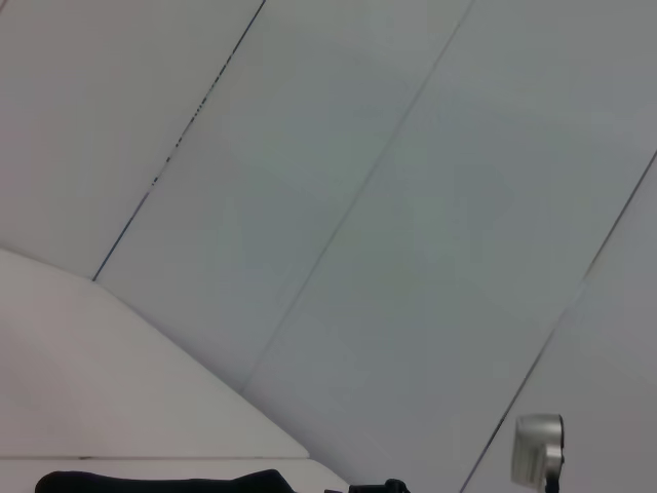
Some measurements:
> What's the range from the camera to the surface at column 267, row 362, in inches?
39.6 in.
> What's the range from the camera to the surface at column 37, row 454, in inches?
19.2 in.
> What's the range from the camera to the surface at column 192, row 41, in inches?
43.5 in.
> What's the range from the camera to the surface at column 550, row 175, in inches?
36.1 in.
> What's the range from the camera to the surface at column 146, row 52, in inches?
41.7 in.
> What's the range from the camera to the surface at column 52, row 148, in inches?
40.0 in.
